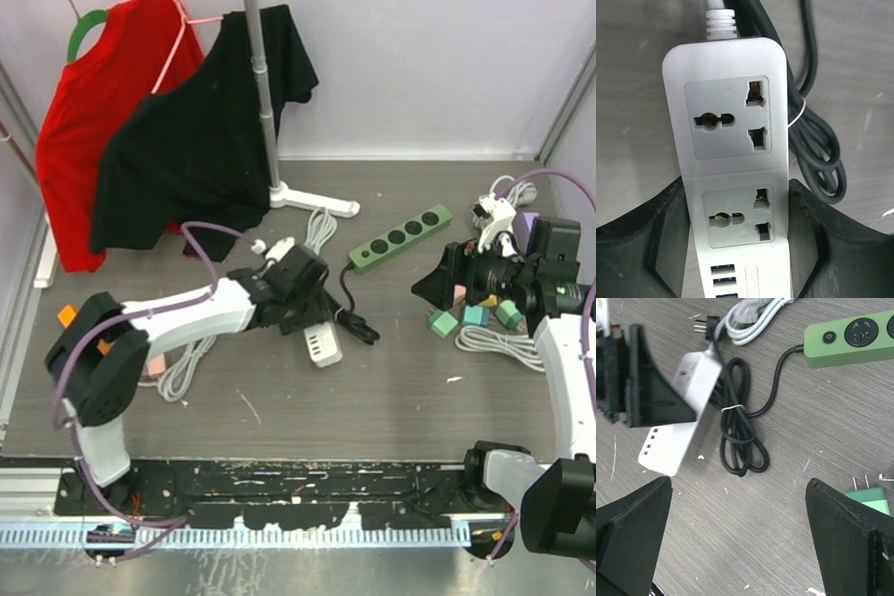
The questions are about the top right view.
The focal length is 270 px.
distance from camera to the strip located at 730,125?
107 mm.
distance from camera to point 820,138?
197 mm.
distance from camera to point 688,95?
101 mm.
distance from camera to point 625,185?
178 mm.
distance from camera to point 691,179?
114 mm.
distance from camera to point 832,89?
222 mm.
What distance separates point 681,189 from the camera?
121 mm.
